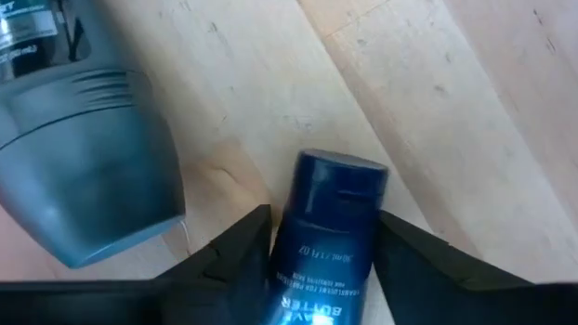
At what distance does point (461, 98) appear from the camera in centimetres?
11.1

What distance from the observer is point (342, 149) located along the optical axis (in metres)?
0.11

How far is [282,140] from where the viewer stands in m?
0.11

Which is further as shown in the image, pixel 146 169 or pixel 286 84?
pixel 286 84

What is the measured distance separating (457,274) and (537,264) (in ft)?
0.26

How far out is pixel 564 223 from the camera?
0.11 m

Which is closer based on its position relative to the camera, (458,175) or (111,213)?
(111,213)

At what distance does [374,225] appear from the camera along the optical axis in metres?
0.09

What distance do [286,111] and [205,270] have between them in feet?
0.22

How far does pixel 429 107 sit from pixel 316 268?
7.3 cm

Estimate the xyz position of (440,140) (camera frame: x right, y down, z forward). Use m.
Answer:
(0.056, -0.008, 0.112)

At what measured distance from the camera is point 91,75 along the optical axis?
78mm

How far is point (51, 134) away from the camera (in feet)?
0.24

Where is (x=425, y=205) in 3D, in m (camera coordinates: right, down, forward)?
(0.051, 0.016, 0.112)

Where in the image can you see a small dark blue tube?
(332, 227)

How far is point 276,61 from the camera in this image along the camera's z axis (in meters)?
0.11

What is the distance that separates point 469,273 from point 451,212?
2.22 inches
